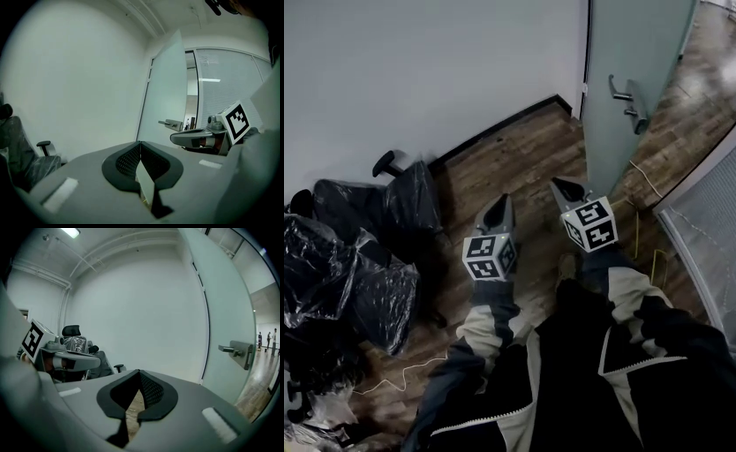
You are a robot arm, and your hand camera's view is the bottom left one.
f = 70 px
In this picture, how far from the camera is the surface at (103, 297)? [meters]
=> 1.135 meters
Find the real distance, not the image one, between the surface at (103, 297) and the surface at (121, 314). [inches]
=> 25.0 inches
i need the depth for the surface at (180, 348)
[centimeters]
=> 85.4 centimeters
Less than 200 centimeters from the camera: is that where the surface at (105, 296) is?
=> Yep
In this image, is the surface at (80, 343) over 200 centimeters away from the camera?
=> Nope
